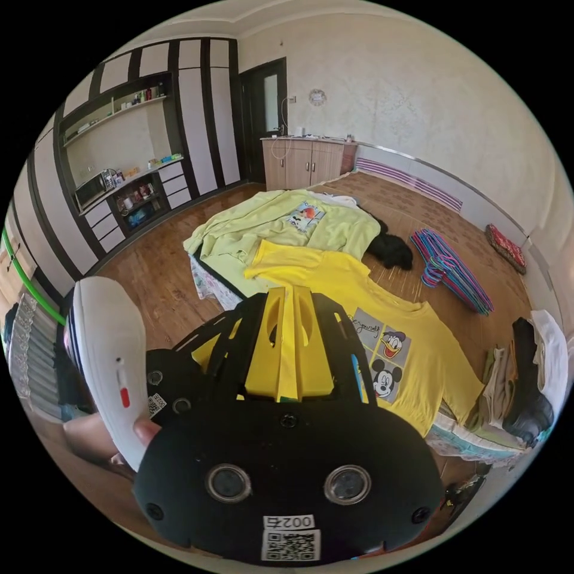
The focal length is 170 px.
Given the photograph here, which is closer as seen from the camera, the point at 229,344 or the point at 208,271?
the point at 229,344

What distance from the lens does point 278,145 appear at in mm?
1894

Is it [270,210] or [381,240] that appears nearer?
[381,240]

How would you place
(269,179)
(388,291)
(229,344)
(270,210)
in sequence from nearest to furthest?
(229,344)
(388,291)
(270,210)
(269,179)

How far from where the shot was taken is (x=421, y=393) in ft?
1.07

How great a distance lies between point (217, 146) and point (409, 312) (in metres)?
3.83

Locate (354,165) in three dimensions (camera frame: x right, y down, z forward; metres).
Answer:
(0.938, -1.780, 1.908)

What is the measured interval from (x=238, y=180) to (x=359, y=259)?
3709 mm

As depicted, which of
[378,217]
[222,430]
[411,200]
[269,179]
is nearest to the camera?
[222,430]

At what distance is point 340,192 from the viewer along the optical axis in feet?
4.06

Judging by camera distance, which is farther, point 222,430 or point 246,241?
point 246,241

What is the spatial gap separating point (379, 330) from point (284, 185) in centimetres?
264.8

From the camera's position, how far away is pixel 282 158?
2.04 metres

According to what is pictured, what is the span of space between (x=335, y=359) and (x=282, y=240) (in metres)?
0.64

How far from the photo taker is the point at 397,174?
164.2 cm

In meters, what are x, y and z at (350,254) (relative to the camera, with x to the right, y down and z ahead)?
(0.225, -0.129, 0.583)

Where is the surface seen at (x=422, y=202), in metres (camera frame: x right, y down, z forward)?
(1.497, -0.974, 1.365)

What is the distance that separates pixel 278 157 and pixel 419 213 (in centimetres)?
206.8

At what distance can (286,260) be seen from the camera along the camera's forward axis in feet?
1.84

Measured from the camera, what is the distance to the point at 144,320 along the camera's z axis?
1.20 metres

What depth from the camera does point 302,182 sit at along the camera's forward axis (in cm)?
214.9

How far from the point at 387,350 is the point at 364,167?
2.50 metres

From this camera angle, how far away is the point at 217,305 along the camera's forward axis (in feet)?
4.18
